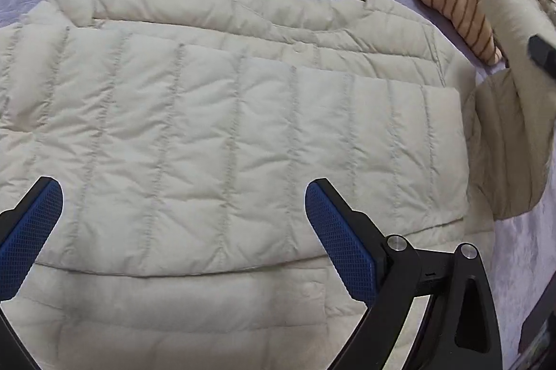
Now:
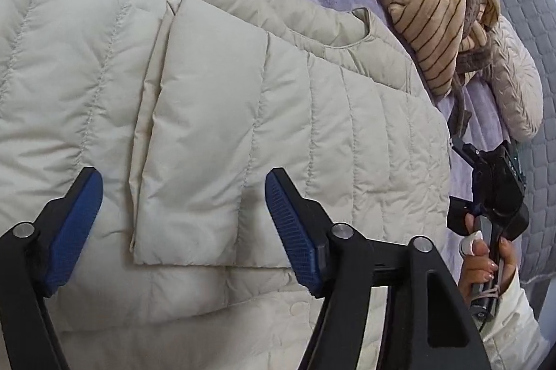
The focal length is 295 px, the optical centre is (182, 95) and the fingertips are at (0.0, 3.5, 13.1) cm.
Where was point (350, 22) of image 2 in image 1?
[348, 5]
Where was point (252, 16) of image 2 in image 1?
[228, 22]
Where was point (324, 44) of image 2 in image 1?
[317, 30]
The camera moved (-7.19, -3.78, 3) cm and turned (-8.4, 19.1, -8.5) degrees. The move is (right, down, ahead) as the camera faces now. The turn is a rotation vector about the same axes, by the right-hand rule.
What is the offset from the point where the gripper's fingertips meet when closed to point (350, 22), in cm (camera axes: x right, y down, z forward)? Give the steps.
Match in image 1: (348, 5)
Lens distortion: large, but it has little effect on this depth
With the camera's turn undone = (348, 5) rotated by (8.4, -19.1, 8.5) degrees = (253, -13)
Parallax in x = 253 - 350 = -97 px
Pixels from centre = 253 - 182 = 71 px
Depth = (focal length × move right - pixels from centre × move ahead) / parallax = (295 × (-7.19) - 71 × 3) / (-97) = (-2121.05 - 213) / (-97) = -2334.05 / (-97) = 24.1 cm
Right of the camera ≈ 16.0 cm
Down from the camera ≈ -6.9 cm
Offset = (right, down, depth) - fingertips = (16.0, -6.9, 24.1) - (0.0, 3.5, 13.1) = (16.0, -10.4, 11.0) cm
Would the fingertips close on that exact spot? no
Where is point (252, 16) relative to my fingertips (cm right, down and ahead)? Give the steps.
Match in image 1: (228, 22)
Lens distortion: small
With the camera's turn undone = (228, 22) rotated by (8.4, -19.1, 8.5) degrees = (143, -25)
Parallax in x = 143 - 252 = -109 px
Pixels from centre = 143 - 182 = -39 px
Depth = (focal length × move right - pixels from centre × move ahead) / parallax = (295 × (-7.19) - (-39) × 3) / (-109) = (-2121.05 - (-117)) / (-109) = -2004.05 / (-109) = 18.4 cm
Right of the camera ≈ 4.5 cm
Down from the camera ≈ -5.1 cm
Offset = (right, down, depth) - fingertips = (4.5, -5.1, 18.4) - (0.0, 3.5, 13.1) = (4.5, -8.6, 5.3) cm
Would the fingertips close on that exact spot? no
